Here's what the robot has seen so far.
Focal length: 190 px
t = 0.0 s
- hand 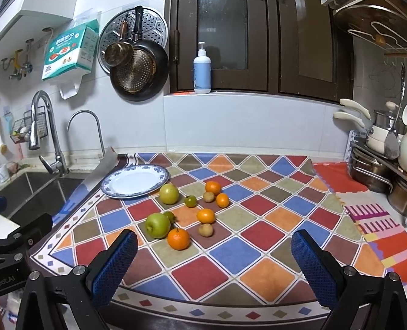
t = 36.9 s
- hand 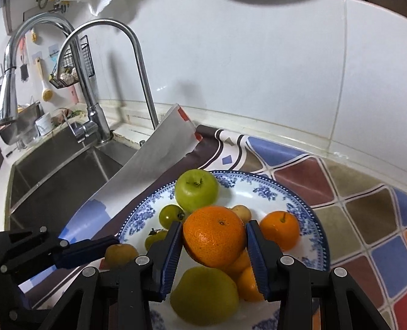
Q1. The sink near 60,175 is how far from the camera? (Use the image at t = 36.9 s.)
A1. 37.0 cm, roughly.

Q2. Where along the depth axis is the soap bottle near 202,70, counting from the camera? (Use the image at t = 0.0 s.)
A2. The soap bottle near 202,70 sits about 56.9 cm away.

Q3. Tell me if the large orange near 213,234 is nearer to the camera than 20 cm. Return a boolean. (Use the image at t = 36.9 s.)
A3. True

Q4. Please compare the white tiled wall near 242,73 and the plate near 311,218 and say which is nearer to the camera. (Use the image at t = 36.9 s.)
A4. I'd say the plate.

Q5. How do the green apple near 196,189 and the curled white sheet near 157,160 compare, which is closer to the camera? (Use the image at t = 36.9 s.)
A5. It's the green apple.

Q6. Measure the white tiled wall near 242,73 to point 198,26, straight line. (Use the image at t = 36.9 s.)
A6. Roughly 10.1 cm.

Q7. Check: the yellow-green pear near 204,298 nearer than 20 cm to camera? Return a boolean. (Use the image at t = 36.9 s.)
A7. True

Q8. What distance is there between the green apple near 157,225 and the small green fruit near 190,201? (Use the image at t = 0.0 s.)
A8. roughly 12.0 cm

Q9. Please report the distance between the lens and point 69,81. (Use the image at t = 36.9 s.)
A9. Roughly 45.2 cm from the viewpoint.

